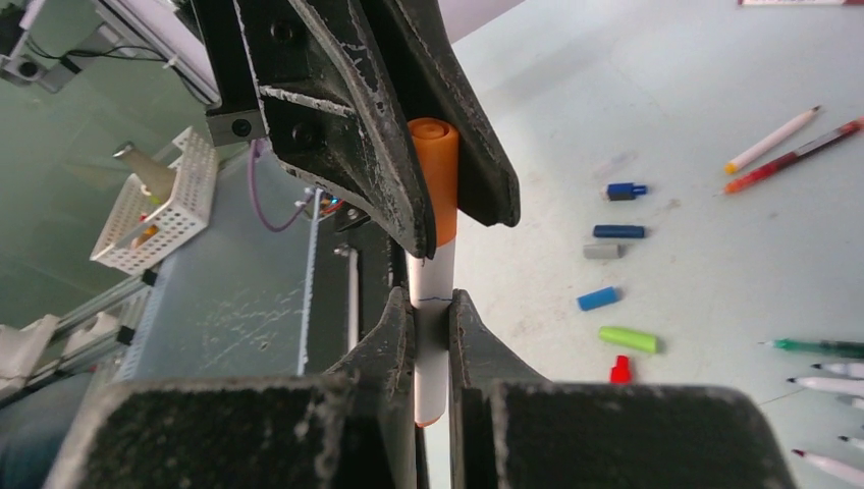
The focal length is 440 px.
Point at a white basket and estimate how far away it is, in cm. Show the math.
Position in the image: (181, 216)
Edges: (96, 261), (218, 160)
Size in the image = sqrt((218 - 96)^2 + (261 - 160)^2) = 158 px
Physical size: about 30.8 cm
Distance = focal length * physical size / size in the image = 440 * 30.8 / 158 = 85.8 cm
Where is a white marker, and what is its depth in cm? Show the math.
Position in the image: (745, 158)
Edges: (725, 171), (819, 108)
Size in the image = sqrt((819 - 725)^2 + (171 - 108)^2) = 113 px
Physical size: about 9.1 cm
Distance = focal length * physical size / size in the image = 440 * 9.1 / 113 = 35.4 cm
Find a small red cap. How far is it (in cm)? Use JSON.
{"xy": [622, 359], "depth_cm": 32.0}
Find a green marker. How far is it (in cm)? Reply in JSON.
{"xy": [838, 348], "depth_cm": 26.4}
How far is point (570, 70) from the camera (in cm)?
55.4
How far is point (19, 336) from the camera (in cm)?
82.2
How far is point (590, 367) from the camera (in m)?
0.338
